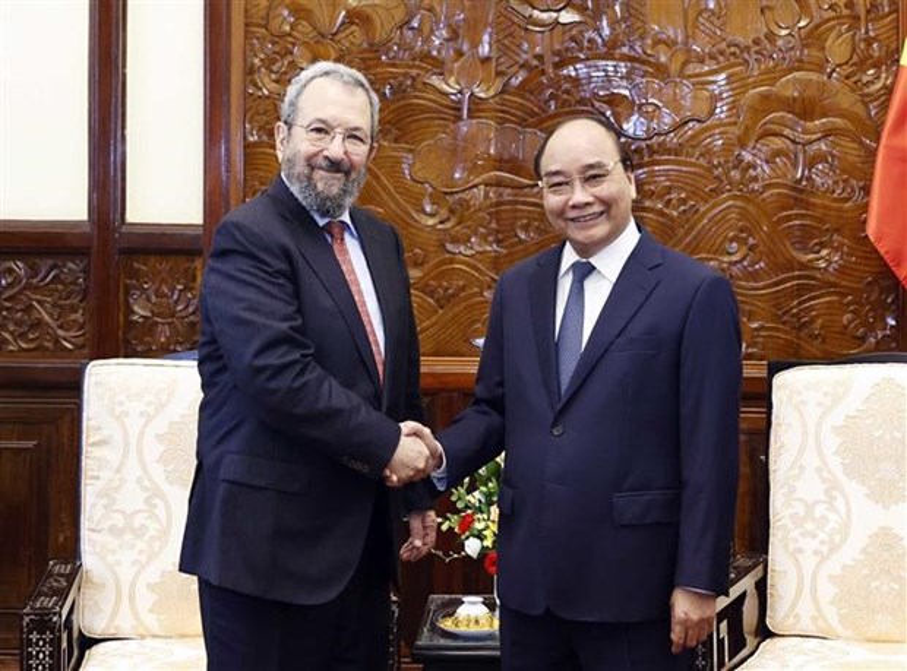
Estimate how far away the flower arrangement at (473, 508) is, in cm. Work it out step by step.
Opposite edges: (501, 454), (492, 576)
True size: about 28.9 cm
Apparent size = sqrt((501 - 492)^2 + (576 - 454)^2) = 122 px
Focal length: about 1050 px
Distance from the camera = focal length * true size / apparent size = 1050 * 28.9 / 122 = 248.7 cm
